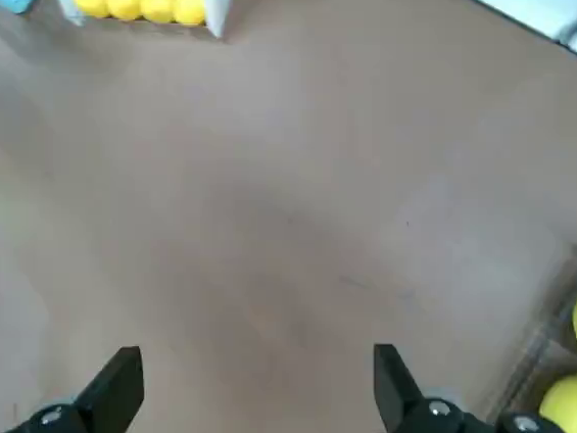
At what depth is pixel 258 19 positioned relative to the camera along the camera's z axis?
66.9cm

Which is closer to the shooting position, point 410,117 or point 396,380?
point 396,380

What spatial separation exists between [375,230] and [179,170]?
0.347 metres

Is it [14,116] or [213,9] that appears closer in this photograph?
[213,9]

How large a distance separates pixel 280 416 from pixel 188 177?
400mm

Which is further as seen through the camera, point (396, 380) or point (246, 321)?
point (246, 321)

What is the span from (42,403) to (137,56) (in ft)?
2.185

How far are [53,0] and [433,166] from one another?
0.881 meters

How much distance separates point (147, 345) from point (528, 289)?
1.862ft

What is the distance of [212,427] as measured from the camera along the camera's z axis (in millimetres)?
597

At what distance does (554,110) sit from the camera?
1.667 feet

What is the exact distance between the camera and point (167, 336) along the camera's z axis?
642 mm

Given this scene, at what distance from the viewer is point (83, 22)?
811 mm

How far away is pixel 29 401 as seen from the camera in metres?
0.719

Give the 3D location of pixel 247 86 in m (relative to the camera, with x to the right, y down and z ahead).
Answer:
(-0.069, -0.219, 0.659)

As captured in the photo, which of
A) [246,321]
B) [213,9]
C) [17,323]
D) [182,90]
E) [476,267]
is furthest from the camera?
[17,323]

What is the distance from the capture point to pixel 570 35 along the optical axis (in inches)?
20.12

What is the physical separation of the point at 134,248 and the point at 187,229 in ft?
0.362

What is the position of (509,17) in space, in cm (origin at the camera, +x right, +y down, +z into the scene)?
(30.5, -27.5, 54.0)

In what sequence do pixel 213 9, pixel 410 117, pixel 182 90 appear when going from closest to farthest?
pixel 410 117 → pixel 213 9 → pixel 182 90

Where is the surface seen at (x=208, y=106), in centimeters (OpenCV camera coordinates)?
(-13.8, -19.0, 67.8)

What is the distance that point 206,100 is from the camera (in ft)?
2.233

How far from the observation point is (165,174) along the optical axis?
2.252 ft
